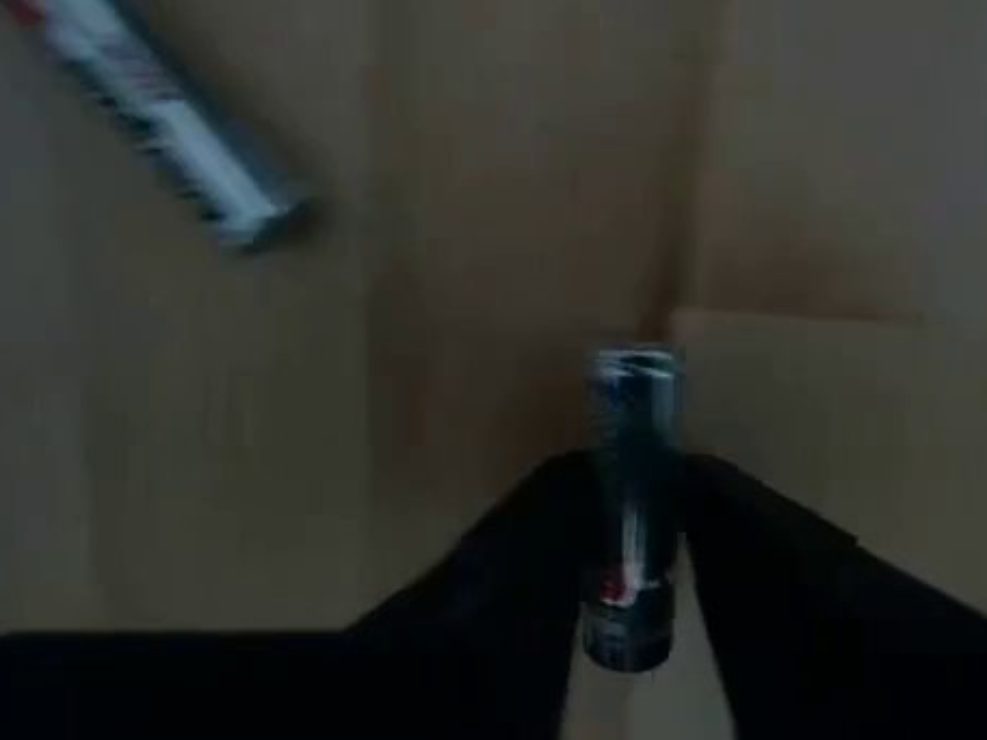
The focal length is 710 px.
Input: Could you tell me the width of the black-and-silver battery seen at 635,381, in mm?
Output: Approximately 10 millimetres.
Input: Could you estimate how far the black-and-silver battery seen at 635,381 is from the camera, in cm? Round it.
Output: Approximately 9 centimetres.
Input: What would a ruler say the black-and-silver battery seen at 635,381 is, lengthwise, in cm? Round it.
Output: Approximately 4 centimetres.
